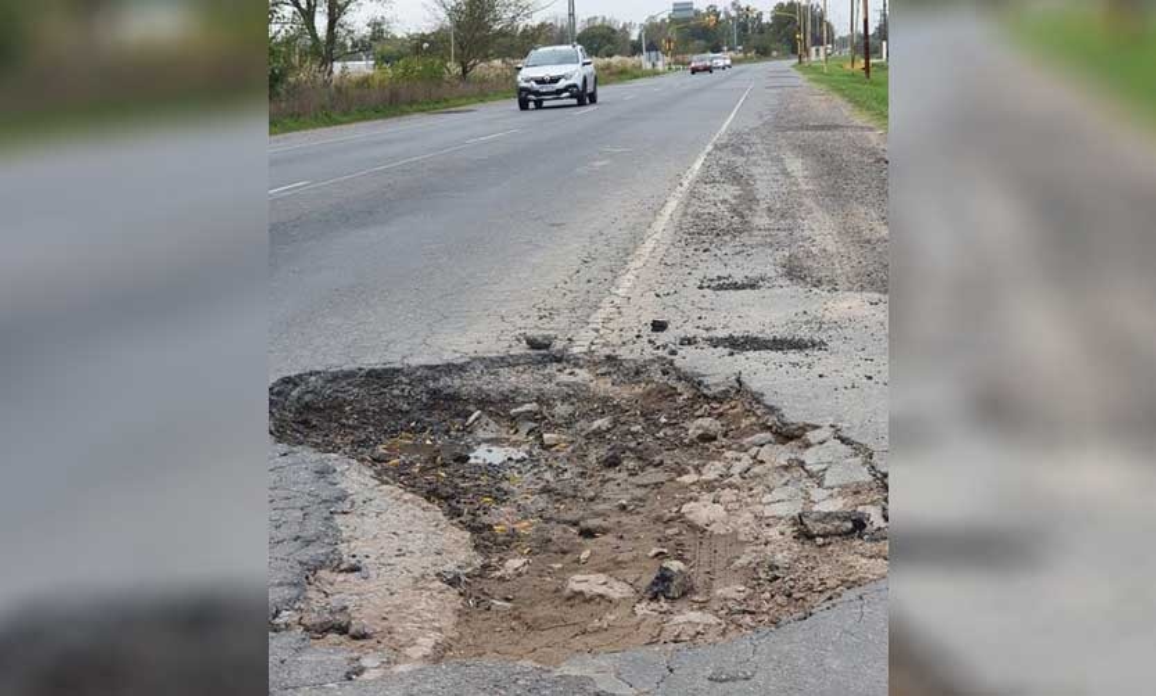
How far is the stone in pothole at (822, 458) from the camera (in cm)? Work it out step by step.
Edges: (803, 466), (847, 445)
Actual size: about 14.4 cm
Apparent size = sqrt((847 - 803)^2 + (466 - 445)^2) = 49 px
Focal length: about 1290 px
Distance from the camera = focal length * actual size / apparent size = 1290 * 14.4 / 49 = 379.1 cm
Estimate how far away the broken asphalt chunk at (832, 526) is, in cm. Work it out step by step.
Edges: (797, 525), (867, 524)
Actual size: about 18.0 cm
Apparent size = sqrt((867 - 797)^2 + (525 - 524)^2) = 70 px
Distance from the camera = focal length * actual size / apparent size = 1290 * 18.0 / 70 = 331.7 cm
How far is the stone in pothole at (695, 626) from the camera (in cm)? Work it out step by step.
Edges: (663, 628), (723, 623)
Actual size: about 13.0 cm
Apparent size = sqrt((723 - 663)^2 + (628 - 623)^2) = 60 px
Distance from the camera = focal length * actual size / apparent size = 1290 * 13.0 / 60 = 279.5 cm
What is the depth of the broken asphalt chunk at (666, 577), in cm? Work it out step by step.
Edges: (647, 585), (691, 585)
Actual size: about 10.4 cm
Apparent size = 691 - 647 = 44 px
Distance from the camera = focal length * actual size / apparent size = 1290 * 10.4 / 44 = 304.9 cm
